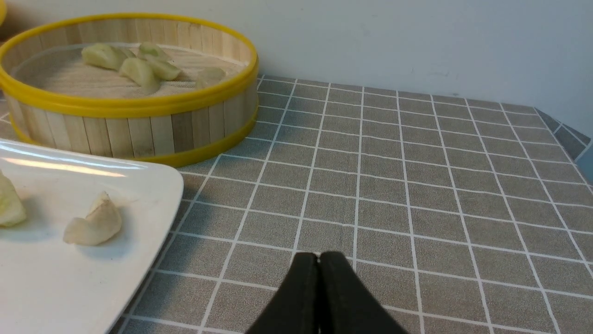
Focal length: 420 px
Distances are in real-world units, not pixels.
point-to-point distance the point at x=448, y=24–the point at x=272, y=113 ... 25.5cm
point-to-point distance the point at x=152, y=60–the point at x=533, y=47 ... 47.6cm
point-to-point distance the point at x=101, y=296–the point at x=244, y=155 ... 19.8cm
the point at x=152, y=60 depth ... 48.7cm
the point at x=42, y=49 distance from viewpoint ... 48.9cm
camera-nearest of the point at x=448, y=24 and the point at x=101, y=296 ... the point at x=101, y=296
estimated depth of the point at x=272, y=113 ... 51.3cm
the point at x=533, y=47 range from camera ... 54.7cm
